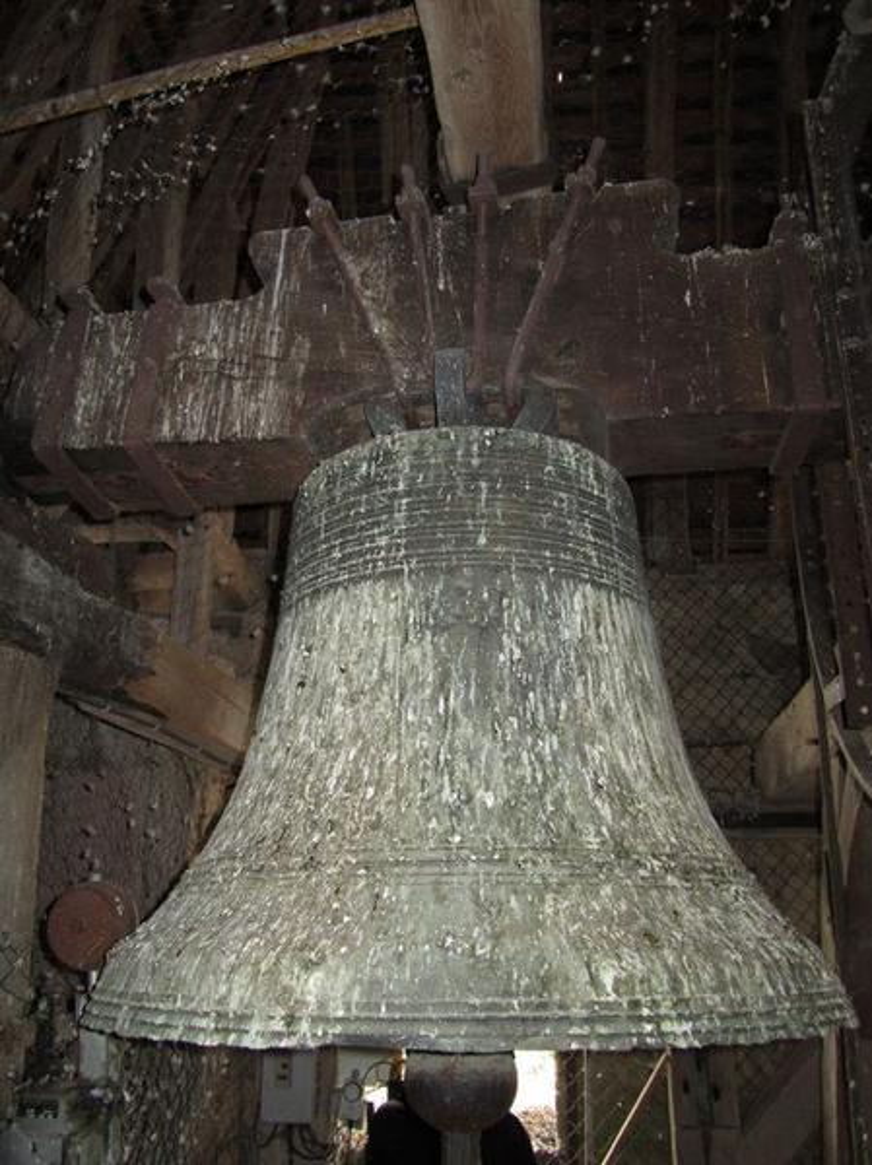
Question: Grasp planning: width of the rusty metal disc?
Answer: Roughly 0.19 metres.

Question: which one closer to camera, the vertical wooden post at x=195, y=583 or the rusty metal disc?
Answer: The rusty metal disc.

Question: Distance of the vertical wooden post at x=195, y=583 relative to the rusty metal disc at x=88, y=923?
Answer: Roughly 0.98 metres.

